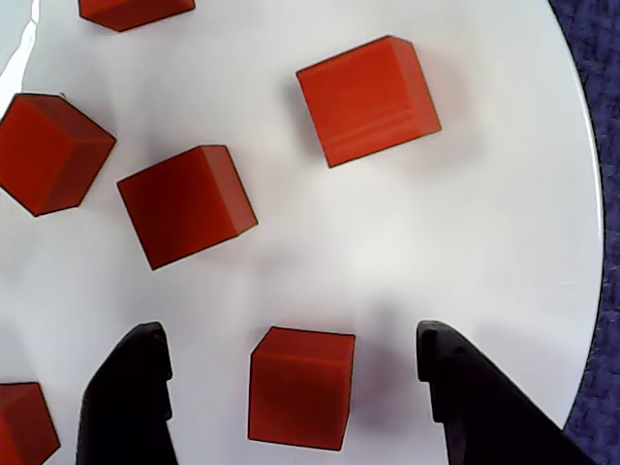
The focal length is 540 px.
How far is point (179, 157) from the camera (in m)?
0.109
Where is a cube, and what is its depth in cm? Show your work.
Pixel: (299, 388)
Edge pixels: (249, 383), (350, 393)
Apparent size = √((350 - 249)² + (393 - 383)²) = 101 px
Actual size ≈ 2.3 cm
Depth = focal length × actual size / apparent size = 540 × 2.3 / 101 = 12.3 cm
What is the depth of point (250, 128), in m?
0.124
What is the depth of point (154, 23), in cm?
12.2
